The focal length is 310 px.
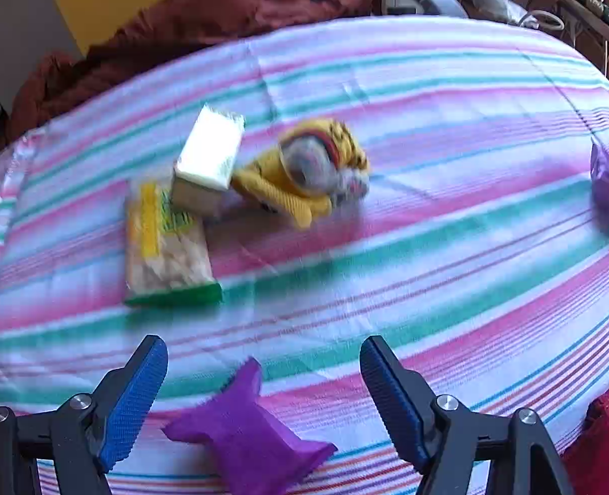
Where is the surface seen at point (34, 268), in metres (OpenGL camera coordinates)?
(-0.231, -0.017, -0.192)

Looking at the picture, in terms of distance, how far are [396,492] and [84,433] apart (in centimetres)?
14.2

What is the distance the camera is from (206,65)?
28.2 cm

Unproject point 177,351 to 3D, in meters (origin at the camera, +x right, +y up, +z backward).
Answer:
(-0.071, -0.059, -0.158)

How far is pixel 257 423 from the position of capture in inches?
4.55

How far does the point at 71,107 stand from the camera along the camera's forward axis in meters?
0.337

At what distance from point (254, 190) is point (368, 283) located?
0.080m

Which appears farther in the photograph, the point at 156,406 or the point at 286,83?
the point at 286,83

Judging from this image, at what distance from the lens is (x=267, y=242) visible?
18.5 centimetres

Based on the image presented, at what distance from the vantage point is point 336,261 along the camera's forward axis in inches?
6.93

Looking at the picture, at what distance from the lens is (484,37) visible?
278 millimetres

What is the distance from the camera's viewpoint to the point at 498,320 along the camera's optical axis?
0.149 meters

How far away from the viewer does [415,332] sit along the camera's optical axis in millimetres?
153

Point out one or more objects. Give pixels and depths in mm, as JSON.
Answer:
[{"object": "small carton", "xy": [210, 161], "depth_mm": 165}, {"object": "striped tabletop", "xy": [446, 254], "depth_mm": 170}, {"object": "green-edged snack bag", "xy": [167, 244], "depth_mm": 169}, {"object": "yellow knitted toy", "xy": [310, 171], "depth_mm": 149}, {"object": "purple packet", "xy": [247, 444], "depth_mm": 111}]

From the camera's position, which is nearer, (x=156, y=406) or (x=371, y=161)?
(x=156, y=406)

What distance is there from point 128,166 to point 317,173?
0.578 ft

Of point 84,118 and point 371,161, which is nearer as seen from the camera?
point 371,161

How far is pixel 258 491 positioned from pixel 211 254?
0.138m
